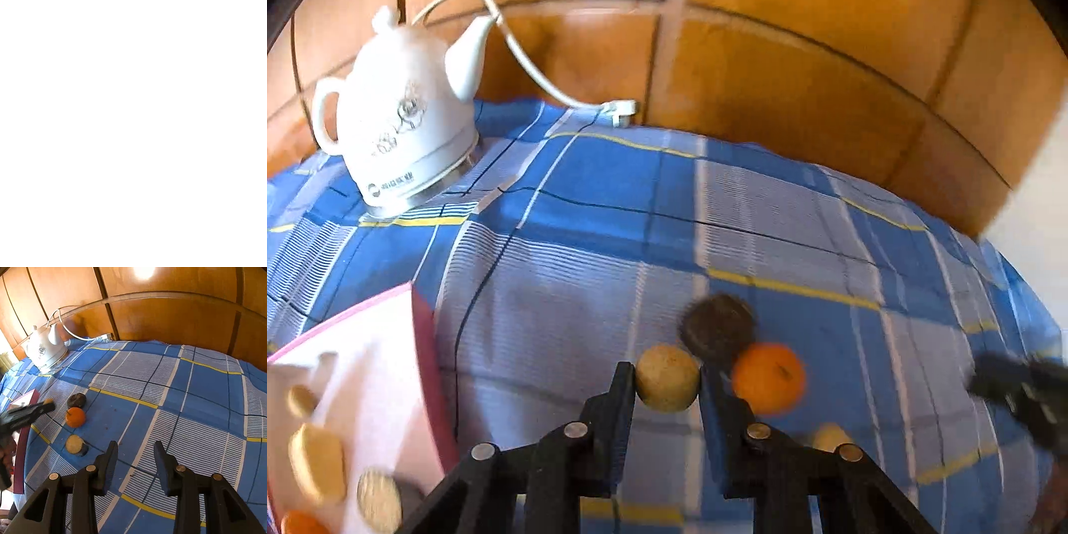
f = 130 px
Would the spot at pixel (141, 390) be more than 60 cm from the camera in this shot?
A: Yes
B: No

B

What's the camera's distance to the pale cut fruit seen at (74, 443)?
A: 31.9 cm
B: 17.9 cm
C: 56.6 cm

B

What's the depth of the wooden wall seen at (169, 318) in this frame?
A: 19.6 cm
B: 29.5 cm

B

